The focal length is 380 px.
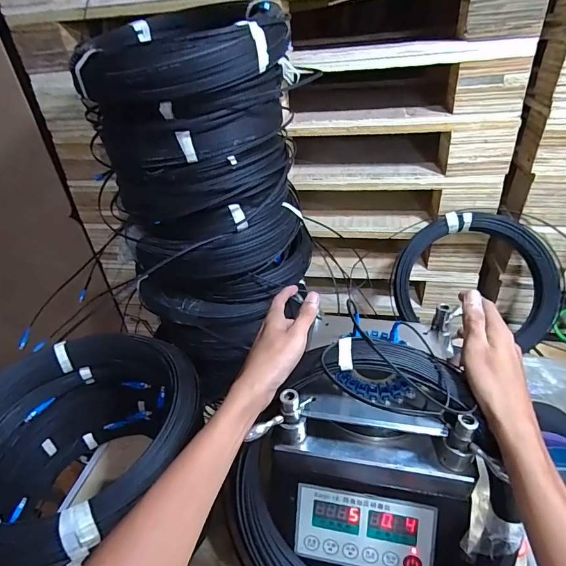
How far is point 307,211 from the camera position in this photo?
1.073 meters

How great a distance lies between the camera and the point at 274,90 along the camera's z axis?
0.607 meters

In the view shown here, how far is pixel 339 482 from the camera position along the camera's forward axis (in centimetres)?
43.6

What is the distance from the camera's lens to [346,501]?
1.417 feet

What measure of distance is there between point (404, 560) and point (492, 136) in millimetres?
755

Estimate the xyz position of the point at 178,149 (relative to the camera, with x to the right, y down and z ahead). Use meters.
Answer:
(-0.152, -0.194, 0.562)

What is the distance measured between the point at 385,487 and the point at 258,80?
56.1 cm

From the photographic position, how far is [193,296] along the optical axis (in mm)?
682

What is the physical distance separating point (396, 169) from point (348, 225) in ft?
0.540

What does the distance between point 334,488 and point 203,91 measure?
54.0 cm

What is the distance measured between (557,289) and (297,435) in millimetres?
665

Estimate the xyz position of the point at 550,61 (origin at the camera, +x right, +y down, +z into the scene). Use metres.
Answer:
(0.509, -0.421, 0.741)

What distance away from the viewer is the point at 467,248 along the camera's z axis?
0.921 m

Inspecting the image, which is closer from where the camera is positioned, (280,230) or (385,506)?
(385,506)

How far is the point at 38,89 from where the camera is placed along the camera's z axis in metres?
0.944

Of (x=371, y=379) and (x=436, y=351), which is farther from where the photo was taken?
(x=436, y=351)

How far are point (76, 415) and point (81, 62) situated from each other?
552 millimetres

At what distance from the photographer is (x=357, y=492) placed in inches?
17.00

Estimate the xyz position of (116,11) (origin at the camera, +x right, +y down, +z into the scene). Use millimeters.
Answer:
(-349, -567, 810)

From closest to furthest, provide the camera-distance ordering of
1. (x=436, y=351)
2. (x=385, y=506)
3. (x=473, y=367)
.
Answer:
(x=473, y=367) → (x=385, y=506) → (x=436, y=351)

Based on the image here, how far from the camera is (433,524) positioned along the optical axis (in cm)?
41.5

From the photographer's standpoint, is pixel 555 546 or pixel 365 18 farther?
pixel 365 18

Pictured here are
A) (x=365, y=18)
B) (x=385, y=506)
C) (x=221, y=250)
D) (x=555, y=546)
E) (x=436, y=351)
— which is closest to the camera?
(x=555, y=546)
